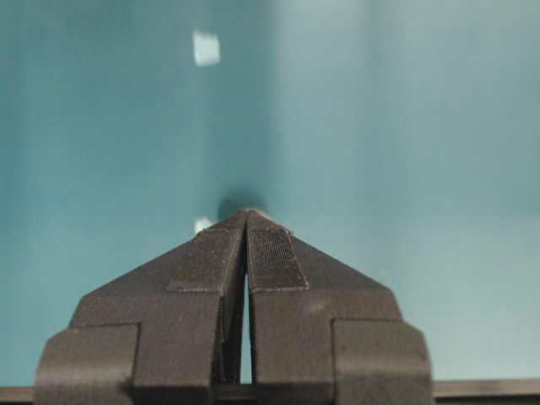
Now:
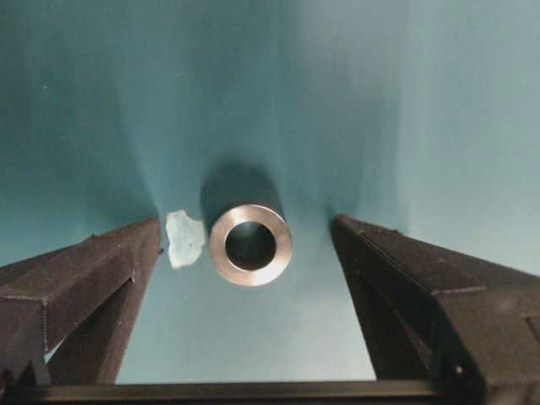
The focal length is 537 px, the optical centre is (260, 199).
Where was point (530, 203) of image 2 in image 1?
[427, 179]
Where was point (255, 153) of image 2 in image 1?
[257, 154]
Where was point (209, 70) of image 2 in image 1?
[229, 105]
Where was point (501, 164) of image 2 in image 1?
[406, 155]
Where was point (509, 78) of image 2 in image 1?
[404, 104]
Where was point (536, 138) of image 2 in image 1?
[425, 139]
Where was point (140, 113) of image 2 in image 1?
[189, 131]
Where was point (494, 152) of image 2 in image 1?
[401, 148]
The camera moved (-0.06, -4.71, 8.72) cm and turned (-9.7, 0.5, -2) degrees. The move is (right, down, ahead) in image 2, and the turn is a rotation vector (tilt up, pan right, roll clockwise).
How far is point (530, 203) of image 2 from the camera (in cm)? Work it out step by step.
Match in image 1: (427, 179)
Lens distortion: small
Corrected for the turn = (427, 179) rotated by (9.7, -0.5, 2) degrees = (427, 93)
Parallax in y = 93 - 203 = -110 px
Pixels from centre = 93 - 199 = -106 px
Depth = (focal length * move down - pixels from centre * move ahead) / parallax = (537 * (-4.71) - (-106) * 8.72) / (-110) = (-2529.27 - (-924.32)) / (-110) = -1604.95 / (-110) = 14.6 cm
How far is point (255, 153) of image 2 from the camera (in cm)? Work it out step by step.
Match in image 1: (257, 154)
Lens distortion: small
Corrected for the turn = (257, 154) rotated by (9.7, -0.5, 2) degrees = (255, 60)
Parallax in y = 60 - 153 = -93 px
Pixels from centre = 60 - 199 = -139 px
Depth = (focal length * move down - pixels from centre * move ahead) / parallax = (537 * (-4.71) - (-139) * 8.72) / (-93) = (-2529.27 - (-1212.08)) / (-93) = -1317.19 / (-93) = 14.2 cm
